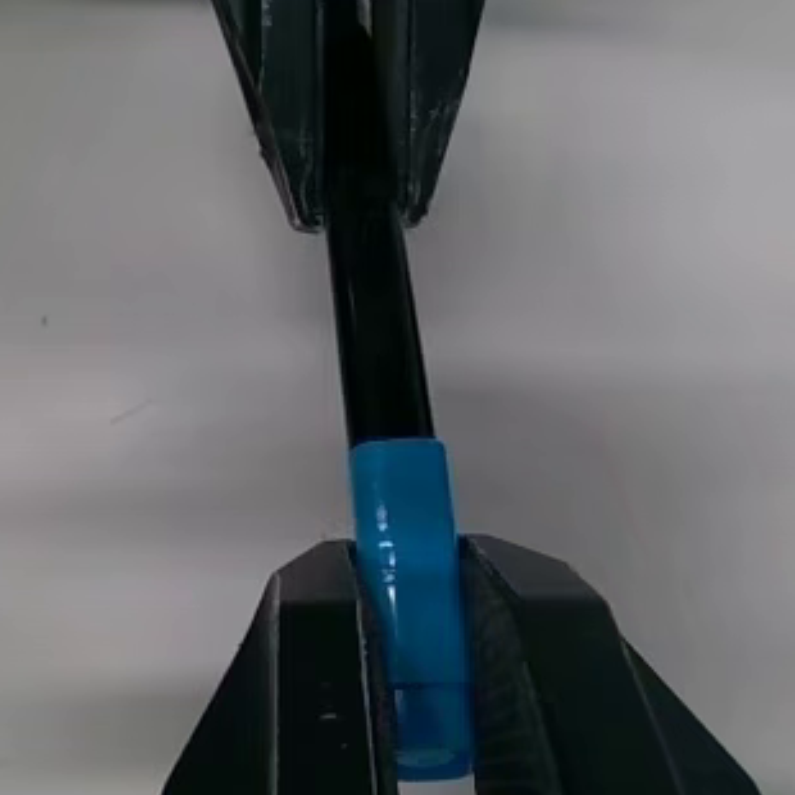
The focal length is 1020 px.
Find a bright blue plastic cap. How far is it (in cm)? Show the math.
Pixel: (401, 521)
Endpoints: (398, 439), (429, 781)
Size in the image = √((429 - 398)² + (781 - 439)²) = 343 px
True size ≈ 3.3 cm
Distance from the camera = focal length × true size / size in the image = 1020 × 3.3 / 343 = 9.8 cm
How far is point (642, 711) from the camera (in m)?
0.07
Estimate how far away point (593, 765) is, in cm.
6.4
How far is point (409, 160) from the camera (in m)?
0.12
